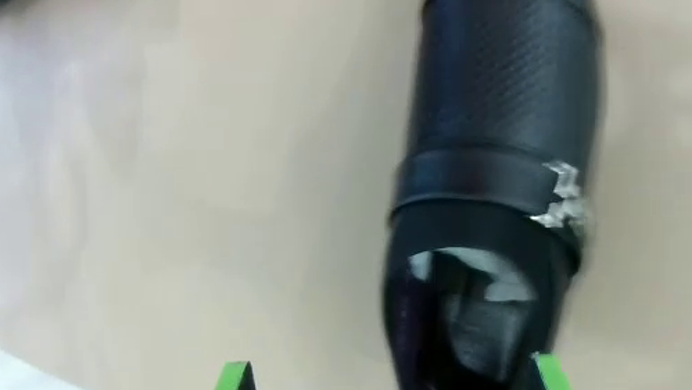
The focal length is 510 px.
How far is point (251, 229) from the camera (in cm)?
32.2
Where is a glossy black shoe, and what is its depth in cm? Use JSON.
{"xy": [487, 219], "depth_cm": 17.8}
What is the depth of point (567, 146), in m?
0.19
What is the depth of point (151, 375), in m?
0.41
